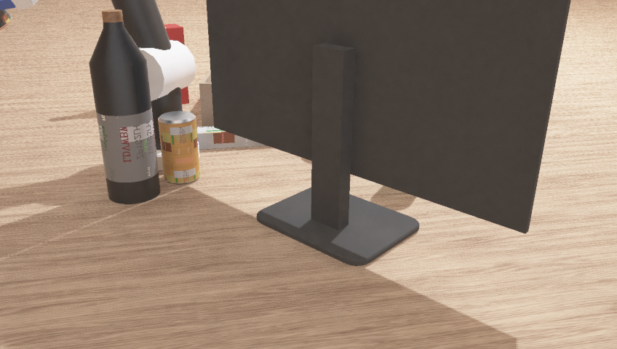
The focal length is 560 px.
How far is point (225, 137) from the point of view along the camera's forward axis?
1.185 m

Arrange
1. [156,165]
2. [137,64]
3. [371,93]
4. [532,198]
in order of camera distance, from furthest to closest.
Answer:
1. [156,165]
2. [137,64]
3. [371,93]
4. [532,198]

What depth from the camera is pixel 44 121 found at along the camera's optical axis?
1.360 meters

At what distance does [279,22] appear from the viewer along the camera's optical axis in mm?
840

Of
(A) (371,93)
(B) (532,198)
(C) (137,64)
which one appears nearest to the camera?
(B) (532,198)

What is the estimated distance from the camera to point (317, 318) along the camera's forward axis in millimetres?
667

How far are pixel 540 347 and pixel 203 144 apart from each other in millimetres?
781

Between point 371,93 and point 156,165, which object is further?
point 156,165

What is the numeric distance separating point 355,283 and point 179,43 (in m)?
0.605

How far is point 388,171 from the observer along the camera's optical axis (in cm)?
78.1

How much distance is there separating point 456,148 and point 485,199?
7.2 centimetres

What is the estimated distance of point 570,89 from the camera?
1686 millimetres

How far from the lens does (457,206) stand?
0.722 m

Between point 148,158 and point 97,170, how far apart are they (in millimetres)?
200

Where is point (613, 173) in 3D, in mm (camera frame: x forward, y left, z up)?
(1084, -592, 2)

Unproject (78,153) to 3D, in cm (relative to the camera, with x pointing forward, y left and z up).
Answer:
(116.4, 47.7, 4.5)

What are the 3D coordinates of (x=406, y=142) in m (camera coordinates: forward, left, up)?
(0.747, -0.131, 0.043)

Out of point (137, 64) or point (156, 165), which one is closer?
point (137, 64)

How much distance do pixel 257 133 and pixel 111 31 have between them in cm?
27.8

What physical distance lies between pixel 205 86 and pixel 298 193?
1.316 ft

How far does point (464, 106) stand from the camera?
674 millimetres

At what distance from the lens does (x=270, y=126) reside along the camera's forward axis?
0.922 metres

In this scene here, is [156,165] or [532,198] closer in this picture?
[532,198]
